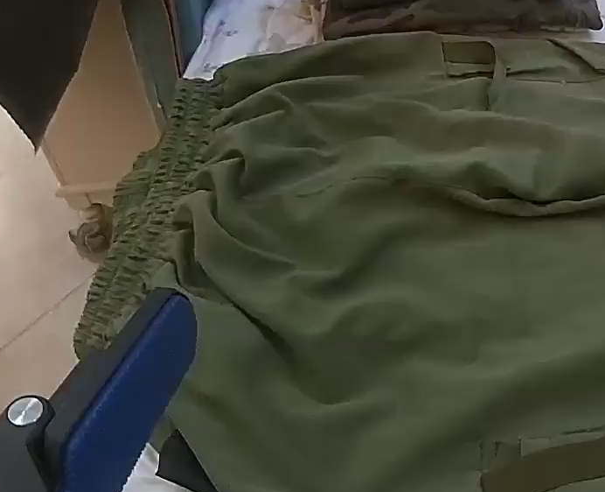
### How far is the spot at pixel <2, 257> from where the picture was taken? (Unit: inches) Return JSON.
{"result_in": 42}

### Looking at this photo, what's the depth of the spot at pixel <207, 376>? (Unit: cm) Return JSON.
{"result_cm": 27}

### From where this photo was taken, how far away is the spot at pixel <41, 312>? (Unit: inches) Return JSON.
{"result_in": 38}

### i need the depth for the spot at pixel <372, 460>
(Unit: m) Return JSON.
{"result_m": 0.25}

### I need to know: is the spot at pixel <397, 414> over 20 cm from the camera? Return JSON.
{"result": true}

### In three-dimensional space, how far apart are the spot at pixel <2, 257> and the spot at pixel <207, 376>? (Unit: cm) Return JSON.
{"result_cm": 103}

